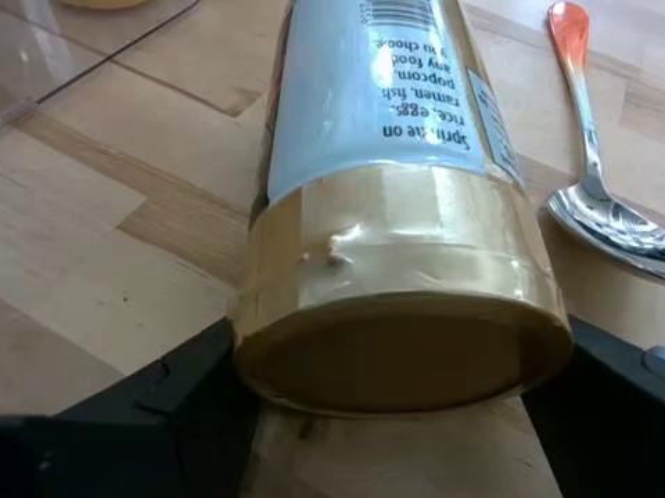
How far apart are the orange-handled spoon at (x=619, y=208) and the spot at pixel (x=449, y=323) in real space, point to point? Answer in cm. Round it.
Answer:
Approximately 11cm
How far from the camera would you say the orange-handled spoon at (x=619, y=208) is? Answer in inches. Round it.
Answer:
Approximately 6in
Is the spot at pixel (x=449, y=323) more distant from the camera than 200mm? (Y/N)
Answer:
N
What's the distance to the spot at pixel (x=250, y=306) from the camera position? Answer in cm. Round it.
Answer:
Approximately 7cm
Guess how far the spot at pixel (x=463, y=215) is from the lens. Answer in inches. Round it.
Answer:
Approximately 3in
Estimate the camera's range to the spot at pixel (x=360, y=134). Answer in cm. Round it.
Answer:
Approximately 8cm
